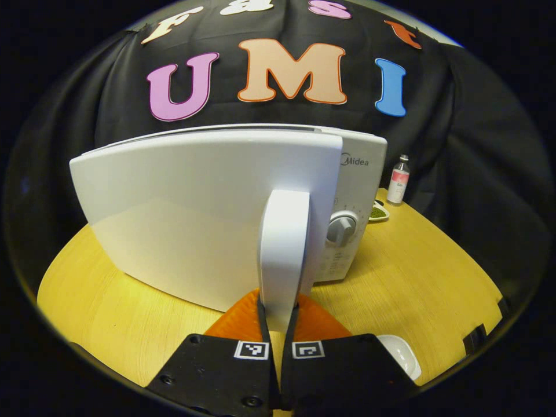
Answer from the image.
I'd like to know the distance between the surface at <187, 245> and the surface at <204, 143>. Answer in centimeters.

Approx. 9.2 cm.

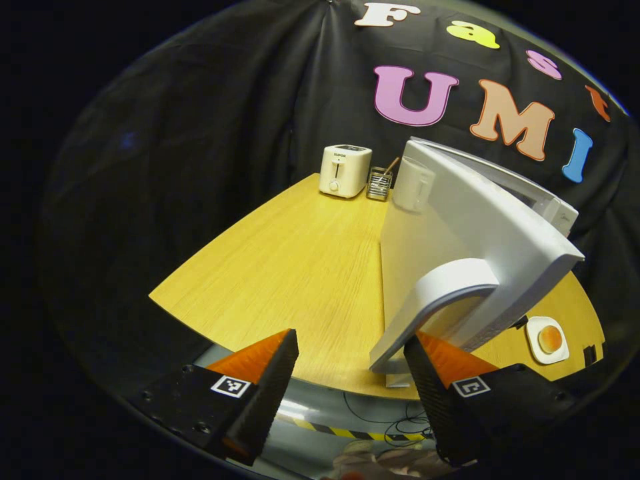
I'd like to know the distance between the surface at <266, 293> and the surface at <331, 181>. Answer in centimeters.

Approx. 42.7 cm.

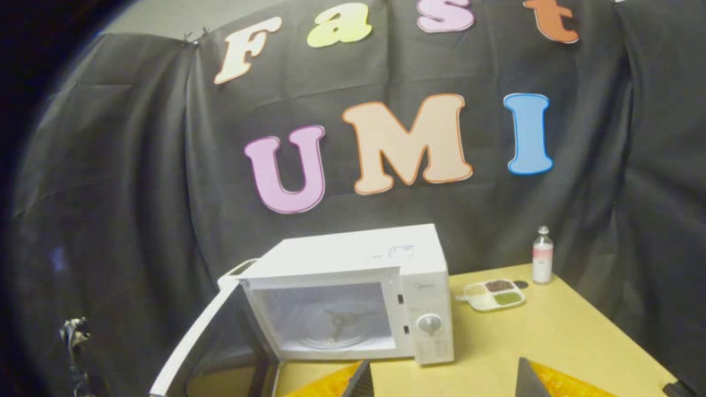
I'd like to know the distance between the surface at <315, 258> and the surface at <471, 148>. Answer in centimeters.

Approx. 58.0 cm.

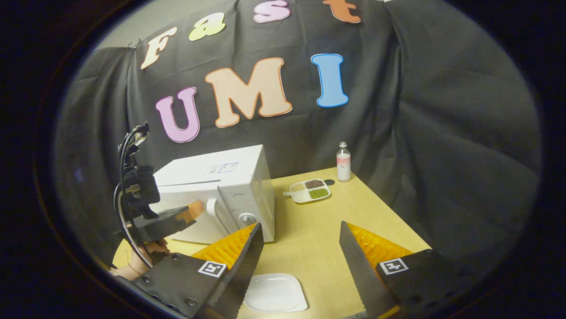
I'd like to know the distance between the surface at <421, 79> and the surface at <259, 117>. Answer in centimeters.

Approx. 82.2 cm.

